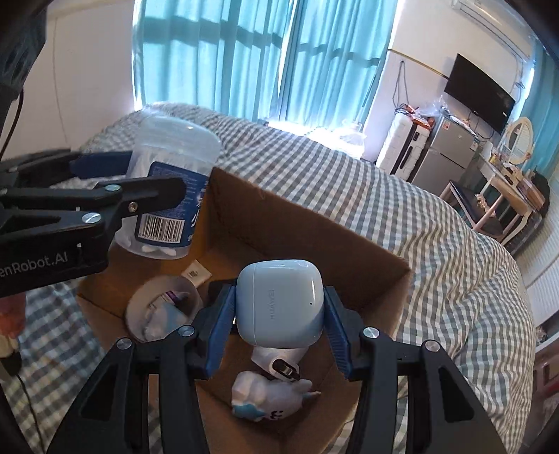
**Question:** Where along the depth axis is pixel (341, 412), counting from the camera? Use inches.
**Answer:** Depth: 3.6 in.

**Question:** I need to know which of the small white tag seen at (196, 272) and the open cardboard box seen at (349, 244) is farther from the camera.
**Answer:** That would be the small white tag.

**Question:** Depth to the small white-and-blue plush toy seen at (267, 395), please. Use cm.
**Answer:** 13.8 cm from the camera.

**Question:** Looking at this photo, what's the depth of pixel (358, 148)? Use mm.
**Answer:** Roughly 1430 mm from the viewpoint.

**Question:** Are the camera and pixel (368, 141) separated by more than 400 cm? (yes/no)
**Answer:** No.

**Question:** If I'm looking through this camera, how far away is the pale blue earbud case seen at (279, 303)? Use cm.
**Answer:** Its depth is about 10.3 cm.

